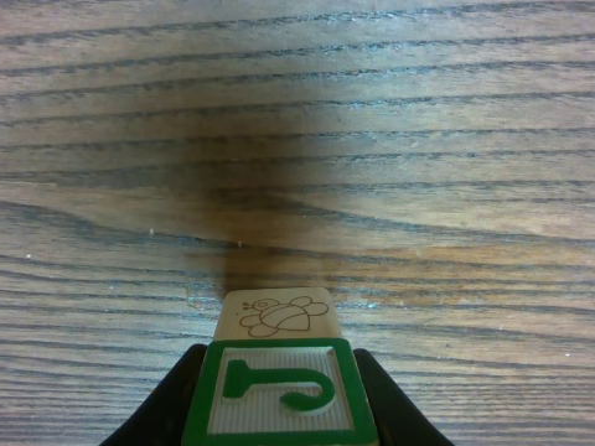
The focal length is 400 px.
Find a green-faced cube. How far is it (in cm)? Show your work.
Location: (279, 395)
Edge pixels: (195, 392), (363, 392)
Size in pixels = 363 - 195 = 168 px
Physical size ≈ 3.0 cm
Distance from the camera = focal length * physical size / size in pixels = 400 * 3.0 / 168 = 7.1 cm
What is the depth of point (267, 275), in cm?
11.4
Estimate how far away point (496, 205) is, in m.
0.11
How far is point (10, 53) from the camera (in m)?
0.10
